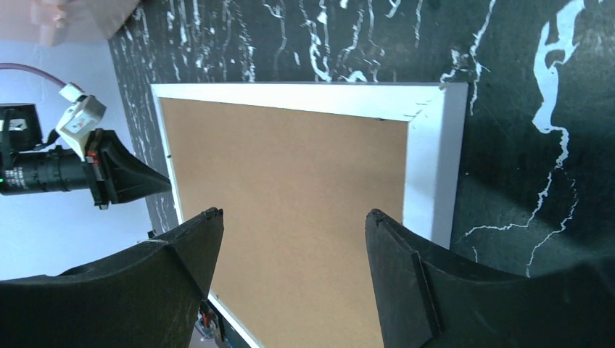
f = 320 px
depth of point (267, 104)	258 millimeters
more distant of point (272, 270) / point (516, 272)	point (272, 270)
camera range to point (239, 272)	399 millimeters
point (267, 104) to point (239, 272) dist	235 millimeters
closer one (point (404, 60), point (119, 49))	point (404, 60)
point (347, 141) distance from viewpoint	205 millimeters
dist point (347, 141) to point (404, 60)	59 millimeters
